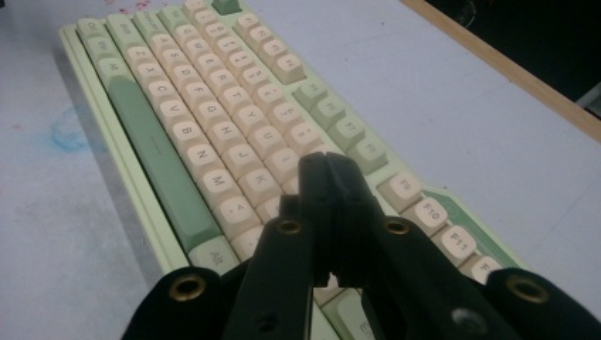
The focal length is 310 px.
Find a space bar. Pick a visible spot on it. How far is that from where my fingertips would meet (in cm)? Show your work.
Where the fingertips would meet: at (324, 187), depth ≈ 11.2 cm
Space bar: at (193, 223), depth ≈ 14.0 cm
Ahead = object depth − fingertip depth = 14.0 − 11.2 = 2.8 cm
Right of the fingertips ≈ -5.7 cm
Down from the fingertips ≈ 1.8 cm
Straight-line distance = √(ahead² + right² + down²) = √(2.8² + (-5.7)² + 1.8²) = 6.6 cm
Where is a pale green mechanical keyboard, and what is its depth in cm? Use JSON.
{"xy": [213, 105], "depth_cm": 18.4}
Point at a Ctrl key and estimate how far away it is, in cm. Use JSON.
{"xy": [211, 255], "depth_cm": 13.3}
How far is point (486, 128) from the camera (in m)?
0.278
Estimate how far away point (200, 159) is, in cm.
16.0
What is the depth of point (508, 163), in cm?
25.5
